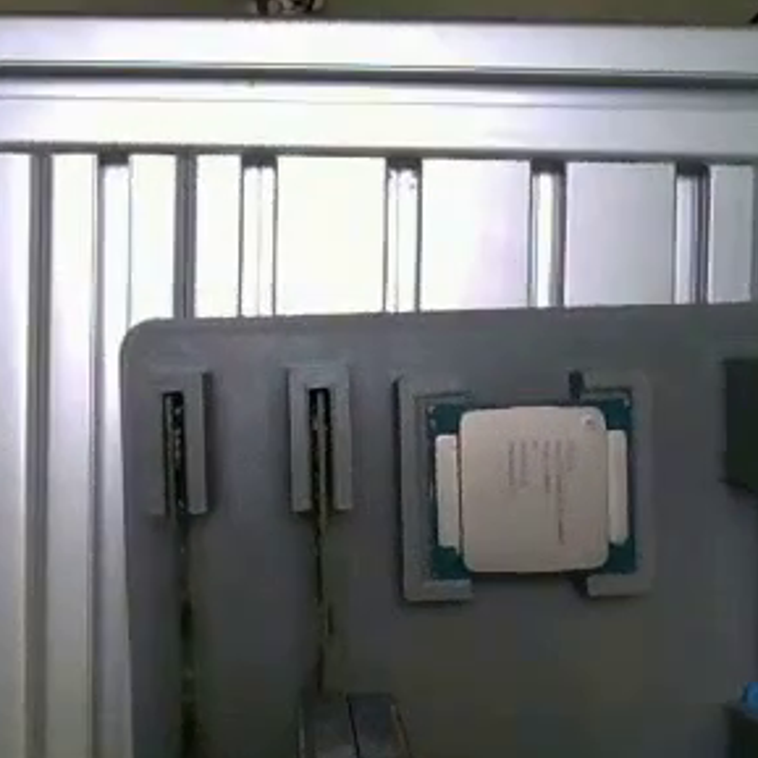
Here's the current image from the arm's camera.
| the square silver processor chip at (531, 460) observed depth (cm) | 26.1 |
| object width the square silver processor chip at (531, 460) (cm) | 3.7 |
